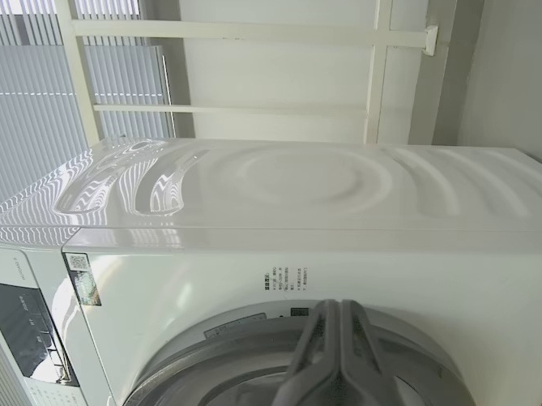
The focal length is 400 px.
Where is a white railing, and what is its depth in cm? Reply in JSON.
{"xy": [379, 37], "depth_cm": 99.9}
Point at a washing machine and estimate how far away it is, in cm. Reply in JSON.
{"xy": [152, 266], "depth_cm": 38.1}
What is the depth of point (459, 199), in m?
0.514
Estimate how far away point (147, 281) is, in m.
0.387
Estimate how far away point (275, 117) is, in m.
1.133
